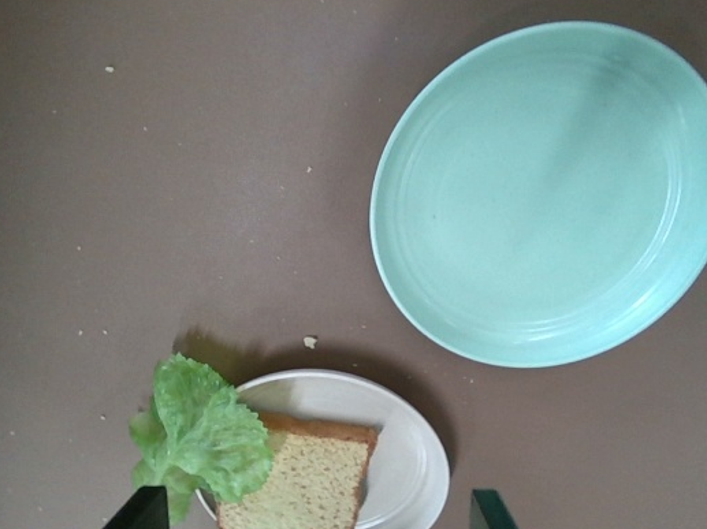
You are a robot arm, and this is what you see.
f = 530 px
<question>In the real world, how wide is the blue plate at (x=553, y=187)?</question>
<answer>19.8 centimeters.</answer>
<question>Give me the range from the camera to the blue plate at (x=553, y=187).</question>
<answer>30.9 centimeters.</answer>
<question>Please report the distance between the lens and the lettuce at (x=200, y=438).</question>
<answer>36.6 centimeters.</answer>
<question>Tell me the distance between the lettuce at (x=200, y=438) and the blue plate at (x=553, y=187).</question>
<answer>28.2 centimeters.</answer>
